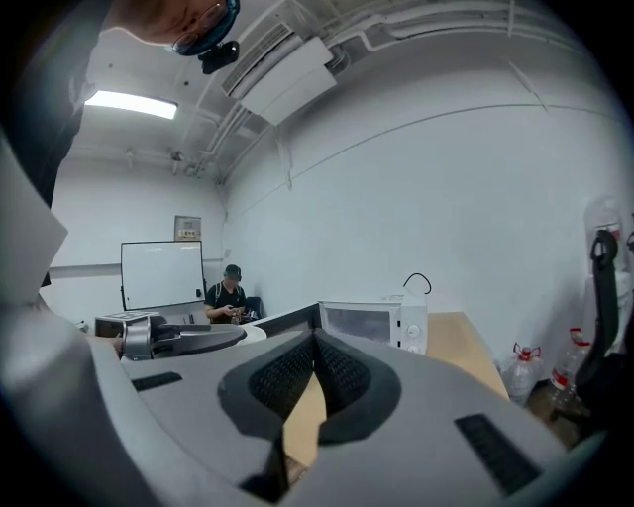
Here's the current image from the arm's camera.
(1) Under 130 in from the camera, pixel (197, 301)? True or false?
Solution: True
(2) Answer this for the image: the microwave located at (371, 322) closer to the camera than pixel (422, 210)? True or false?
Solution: True
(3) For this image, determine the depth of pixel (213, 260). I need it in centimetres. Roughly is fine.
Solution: 221 cm
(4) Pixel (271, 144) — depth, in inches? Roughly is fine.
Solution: 65 in
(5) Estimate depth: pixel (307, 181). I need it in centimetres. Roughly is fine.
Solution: 132 cm
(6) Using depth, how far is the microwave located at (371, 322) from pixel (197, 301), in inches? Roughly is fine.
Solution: 86 in
